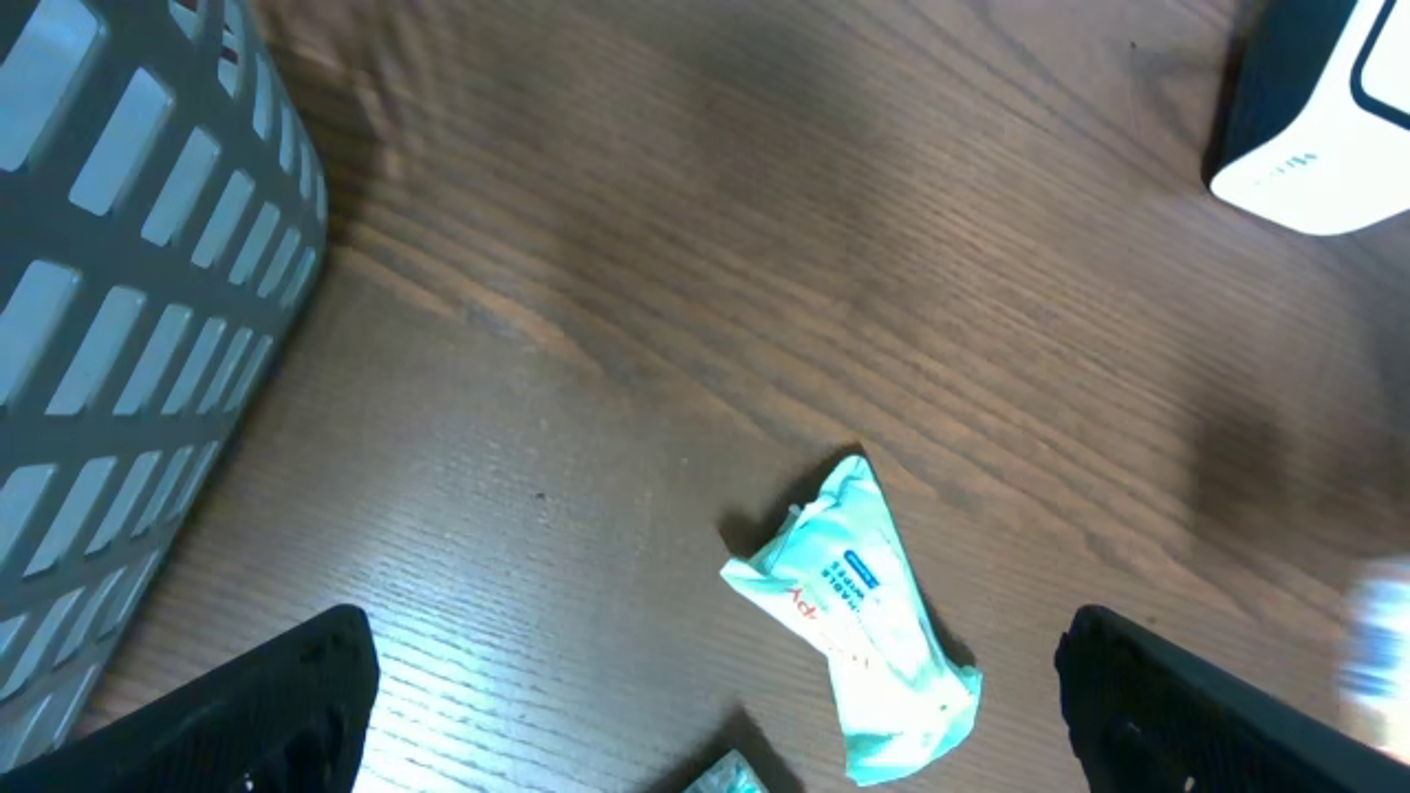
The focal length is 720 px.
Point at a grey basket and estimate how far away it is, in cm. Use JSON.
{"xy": [164, 197], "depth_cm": 13.4}
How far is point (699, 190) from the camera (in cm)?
31.0
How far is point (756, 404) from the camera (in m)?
0.310
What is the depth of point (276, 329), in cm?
22.7
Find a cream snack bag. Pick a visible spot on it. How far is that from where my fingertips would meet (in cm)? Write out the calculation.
Where the fingertips would meet: at (703, 650), depth ≈ 9.5 cm
Cream snack bag: at (829, 580), depth ≈ 27.5 cm
Forward = object depth - fingertip depth = 27.5 - 9.5 = 18.0 cm
Right of the fingertips ≈ 4.6 cm
Down from the fingertips ≈ 3.7 cm
Straight-line distance = √(forward² + right² + down²) = √(18.0² + 4.6² + 3.7²) = 18.9 cm
